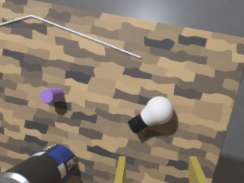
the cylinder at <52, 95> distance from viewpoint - 31.1 cm.
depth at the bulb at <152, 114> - 25.8 cm.
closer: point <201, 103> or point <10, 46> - Point <201, 103>.
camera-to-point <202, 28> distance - 97.6 cm.
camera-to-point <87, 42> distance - 32.2 cm.
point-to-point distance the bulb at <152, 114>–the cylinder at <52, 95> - 17.3 cm.
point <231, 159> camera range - 98.1 cm.
